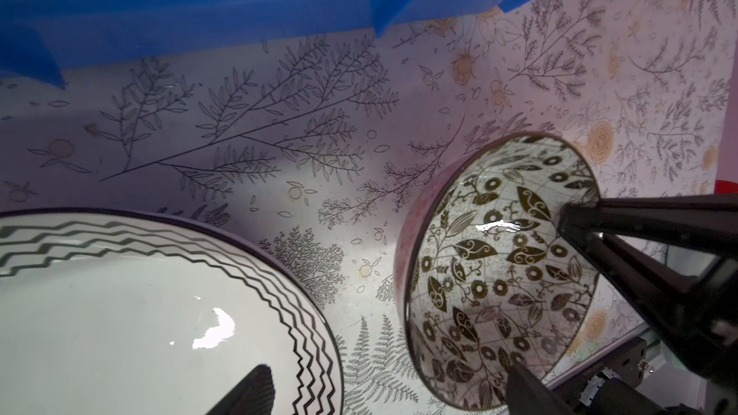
<question>Does the zigzag-rimmed plate located at 144,330 fall inside a 31cm radius around the gripper's fingertips? Answer yes or no.</question>
<answer>Yes.</answer>
<question>Would the leaf-patterned bowl located at 492,269 need to move right or left in this photo to end up aligned with the gripper?</question>
<answer>Left.</answer>
